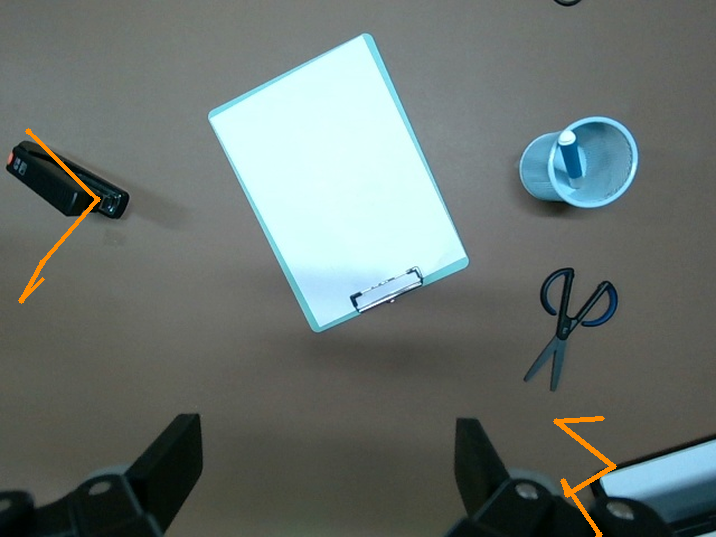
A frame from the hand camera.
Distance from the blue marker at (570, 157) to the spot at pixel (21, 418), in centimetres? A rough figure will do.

79

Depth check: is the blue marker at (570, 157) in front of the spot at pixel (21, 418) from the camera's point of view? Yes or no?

yes

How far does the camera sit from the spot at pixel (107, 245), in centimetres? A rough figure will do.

56

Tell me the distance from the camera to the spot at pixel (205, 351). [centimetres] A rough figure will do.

58

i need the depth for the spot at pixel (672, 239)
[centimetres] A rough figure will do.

54

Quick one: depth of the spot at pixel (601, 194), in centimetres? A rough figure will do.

46

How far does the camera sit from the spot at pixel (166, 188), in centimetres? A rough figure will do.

55

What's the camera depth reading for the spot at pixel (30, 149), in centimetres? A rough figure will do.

51

